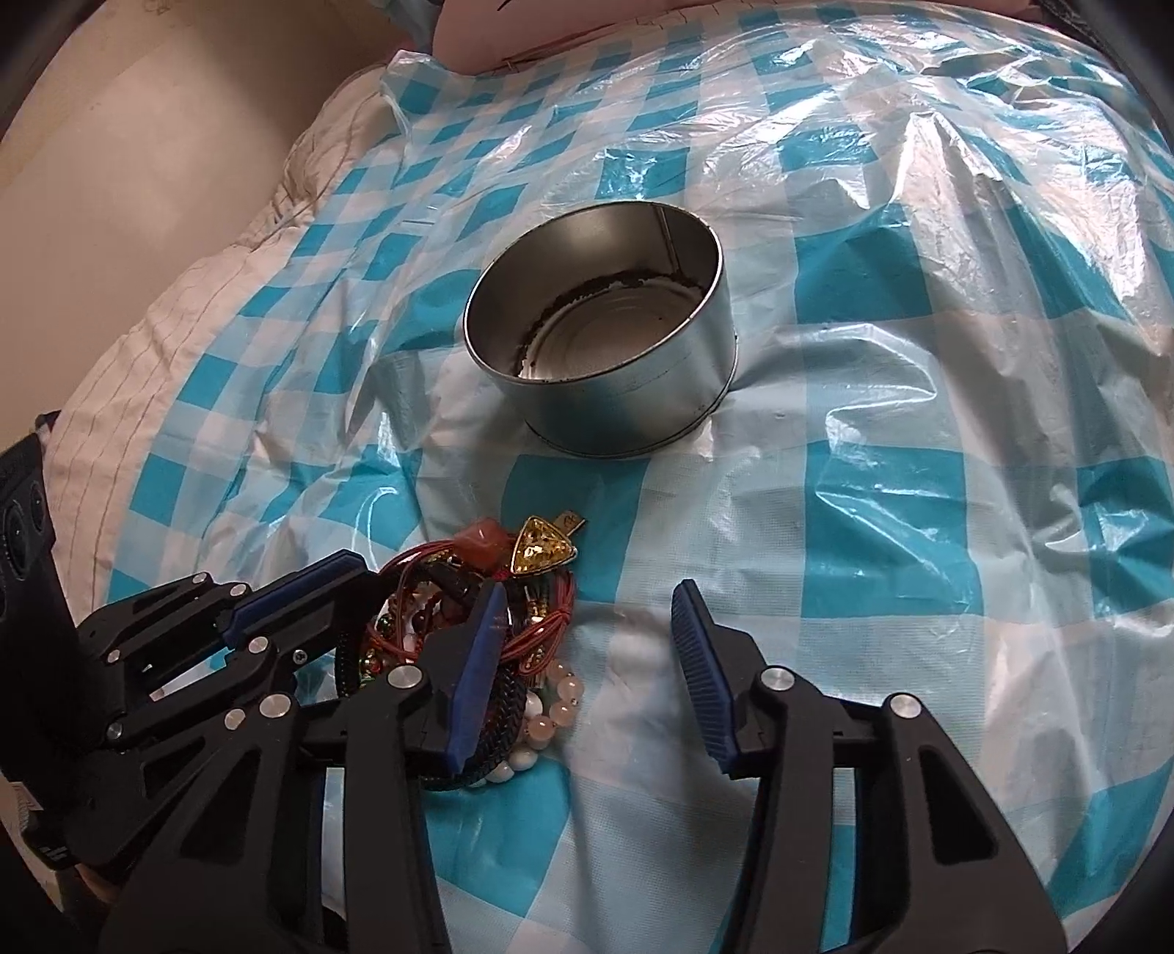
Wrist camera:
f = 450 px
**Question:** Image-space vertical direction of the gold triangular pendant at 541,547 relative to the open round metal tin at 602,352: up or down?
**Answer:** Down.

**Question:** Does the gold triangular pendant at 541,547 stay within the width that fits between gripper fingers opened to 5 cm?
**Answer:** Yes.

